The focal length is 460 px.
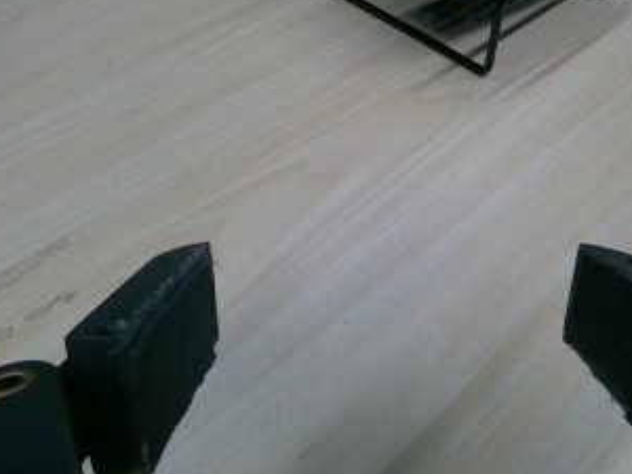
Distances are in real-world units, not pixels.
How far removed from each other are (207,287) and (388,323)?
78mm

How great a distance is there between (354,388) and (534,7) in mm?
237

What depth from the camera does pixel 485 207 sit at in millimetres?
179

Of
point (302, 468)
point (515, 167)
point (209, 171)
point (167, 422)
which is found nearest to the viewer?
point (167, 422)

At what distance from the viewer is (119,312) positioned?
7.4 centimetres

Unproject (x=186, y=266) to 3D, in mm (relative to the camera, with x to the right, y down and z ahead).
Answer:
(-25, 6, 91)

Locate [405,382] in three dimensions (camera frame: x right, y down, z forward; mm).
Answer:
(29, 47, 145)

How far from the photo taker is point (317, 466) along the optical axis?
13.5 cm

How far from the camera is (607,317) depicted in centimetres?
8.1

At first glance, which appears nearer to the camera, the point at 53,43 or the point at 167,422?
the point at 167,422

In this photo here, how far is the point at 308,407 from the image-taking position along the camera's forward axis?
145mm

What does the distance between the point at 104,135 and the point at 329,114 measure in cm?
11.0

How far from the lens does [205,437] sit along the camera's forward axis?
14.4 centimetres

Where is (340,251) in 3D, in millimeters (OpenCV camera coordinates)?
(10, 6, 176)

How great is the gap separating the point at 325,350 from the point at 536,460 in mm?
72

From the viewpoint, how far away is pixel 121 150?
0.732 ft

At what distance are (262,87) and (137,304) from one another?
0.601ft

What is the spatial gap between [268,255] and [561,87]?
0.533ft

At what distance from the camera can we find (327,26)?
263 mm

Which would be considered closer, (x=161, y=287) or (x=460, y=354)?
(x=161, y=287)

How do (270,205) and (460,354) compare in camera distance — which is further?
(270,205)

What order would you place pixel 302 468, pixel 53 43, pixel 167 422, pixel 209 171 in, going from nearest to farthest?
pixel 167 422, pixel 302 468, pixel 209 171, pixel 53 43

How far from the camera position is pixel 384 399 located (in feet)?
0.47
